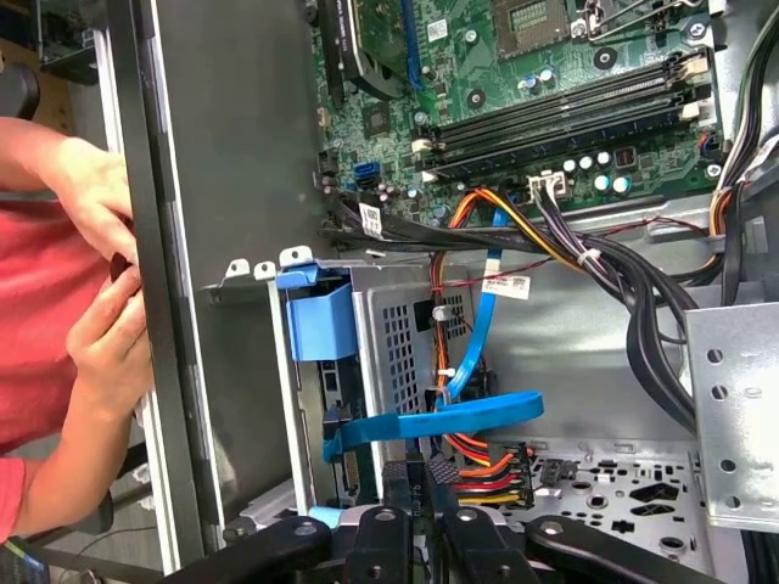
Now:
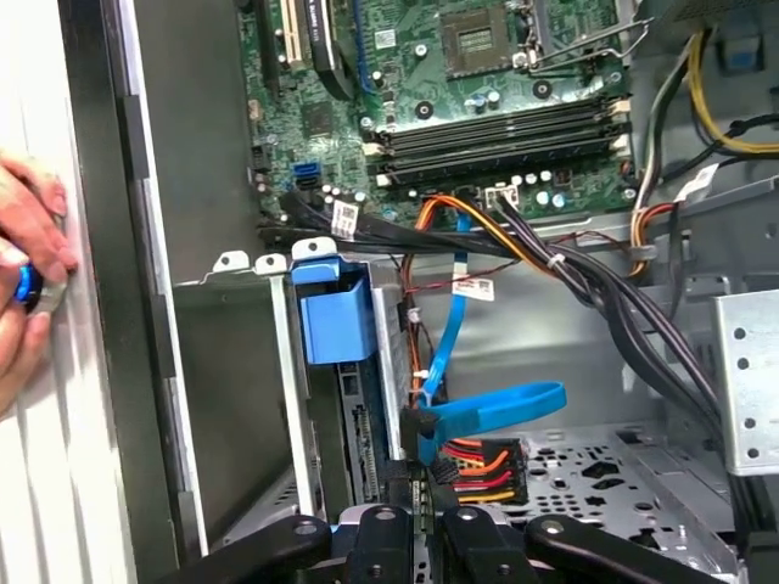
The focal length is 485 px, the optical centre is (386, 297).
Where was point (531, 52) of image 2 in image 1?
[591, 18]
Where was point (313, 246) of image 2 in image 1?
[295, 254]
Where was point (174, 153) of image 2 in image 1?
[215, 173]
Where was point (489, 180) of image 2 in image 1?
[541, 167]
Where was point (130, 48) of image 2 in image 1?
[161, 93]
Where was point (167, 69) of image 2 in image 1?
[212, 101]
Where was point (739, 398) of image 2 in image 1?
[713, 433]
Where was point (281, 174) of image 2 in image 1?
[347, 175]
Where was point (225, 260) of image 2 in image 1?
[234, 267]
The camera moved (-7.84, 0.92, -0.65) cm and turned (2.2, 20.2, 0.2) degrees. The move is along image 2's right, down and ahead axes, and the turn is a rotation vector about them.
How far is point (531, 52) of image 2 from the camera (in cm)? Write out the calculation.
Same point in image 1: (591, 18)
Lens distortion: small
Corrected for the turn = (591, 18) rotated by (-2.2, -20.2, -0.2) degrees = (406, 62)
Disparity in x = 406 − 531 = -125 px
Pixels from centre = 406 − 386 = 20 px
Depth = (focal length × move right − pixels from centre × move ahead) ÷ disparity = (485 × (-7.84) − 20 × (-0.65)) ÷ (-125) = (-3802.4 − (-13)) ÷ (-125) = -3789.4 ÷ (-125) = 30.3 cm
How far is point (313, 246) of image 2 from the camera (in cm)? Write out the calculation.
Same point in image 1: (295, 254)
Lens distortion: small
Corrected for the turn = (295, 254) rotated by (-2.2, -20.2, -0.2) degrees = (97, 269)
Disparity in x = 97 − 313 = -216 px
Pixels from centre = 97 − 386 = -289 px
Depth = (focal length × move right − pixels from centre × move ahead) ÷ disparity = (485 × (-7.84) − (-289) × (-0.65)) ÷ (-216) = (-3802.4 − 187.85) ÷ (-216) = -3990.25 ÷ (-216) = 18.5 cm
